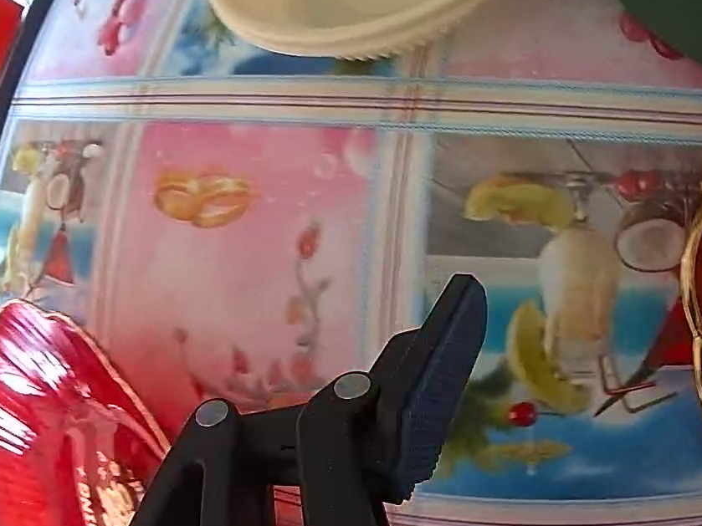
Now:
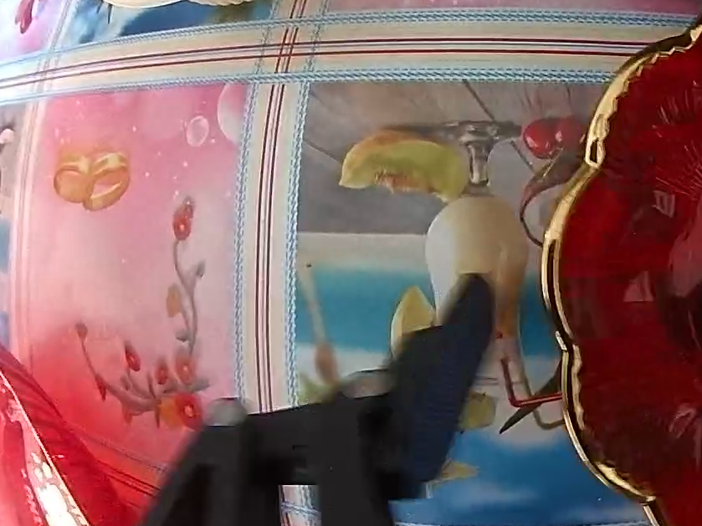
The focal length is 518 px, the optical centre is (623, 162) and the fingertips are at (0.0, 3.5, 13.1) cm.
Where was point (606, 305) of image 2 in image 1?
out of view
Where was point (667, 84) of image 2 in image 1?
out of view
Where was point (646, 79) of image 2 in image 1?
out of view
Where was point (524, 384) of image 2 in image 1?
[615, 376]
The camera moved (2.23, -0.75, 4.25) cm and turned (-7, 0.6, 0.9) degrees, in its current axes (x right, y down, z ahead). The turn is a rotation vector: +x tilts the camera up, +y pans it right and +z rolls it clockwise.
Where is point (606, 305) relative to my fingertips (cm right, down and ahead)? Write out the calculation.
In image 1: out of view, so can't triangulate
Depth by eye ≈ 11.6 cm
Right of the camera = (x - centre x) × depth / focal length = (606 - 623) × 11.6 / 518 = -0.4 cm
Down from the camera = (y - centre y) × depth / focal length = (305 - 162) × 11.6 / 518 = 3.2 cm
Offset = (right, down, depth) - fingertips = (-0.4, 3.2, 11.6) - (0.0, 3.5, 13.1) = (-0.4, -0.3, -1.5) cm
Between the fingers? yes
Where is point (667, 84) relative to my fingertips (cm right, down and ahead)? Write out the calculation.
In image 1: out of view, so can't triangulate
Depth by eye ≈ 12.6 cm
Right of the camera = (x - centre x) × depth / focal length = (667 - 623) × 12.6 / 518 = 1.1 cm
Down from the camera = (y - centre y) × depth / focal length = (84 - 162) × 12.6 / 518 = -1.9 cm
Offset = (right, down, depth) - fingertips = (1.1, -1.9, 12.6) - (0.0, 3.5, 13.1) = (1.1, -5.4, -0.5) cm
Between the fingers? no
